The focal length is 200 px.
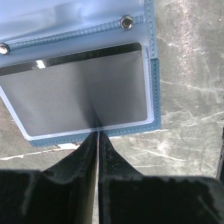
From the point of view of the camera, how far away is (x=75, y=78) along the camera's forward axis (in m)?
0.121

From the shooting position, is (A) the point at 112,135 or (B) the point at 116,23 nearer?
(B) the point at 116,23

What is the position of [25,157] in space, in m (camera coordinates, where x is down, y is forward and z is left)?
(0.040, 0.174, 0.075)

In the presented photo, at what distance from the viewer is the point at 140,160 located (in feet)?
0.594

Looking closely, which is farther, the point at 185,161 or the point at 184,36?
the point at 185,161

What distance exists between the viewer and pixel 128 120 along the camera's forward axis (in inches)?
5.51

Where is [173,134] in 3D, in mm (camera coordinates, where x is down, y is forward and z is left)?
(18, 164, -49)

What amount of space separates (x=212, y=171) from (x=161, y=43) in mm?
140

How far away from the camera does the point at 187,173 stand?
0.194 meters

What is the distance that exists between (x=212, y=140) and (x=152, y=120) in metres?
0.065

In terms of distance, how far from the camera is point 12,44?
0.373 ft

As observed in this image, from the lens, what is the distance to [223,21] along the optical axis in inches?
4.52

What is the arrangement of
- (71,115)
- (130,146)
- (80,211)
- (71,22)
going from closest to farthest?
(80,211)
(71,22)
(71,115)
(130,146)

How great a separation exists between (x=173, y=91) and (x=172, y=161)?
0.074m

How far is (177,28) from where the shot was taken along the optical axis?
11.6 centimetres

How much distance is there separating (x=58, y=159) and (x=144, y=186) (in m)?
0.157

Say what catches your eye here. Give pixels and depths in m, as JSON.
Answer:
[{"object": "silver-grey card", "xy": [72, 88], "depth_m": 0.125}]

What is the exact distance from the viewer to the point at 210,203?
1.22 inches
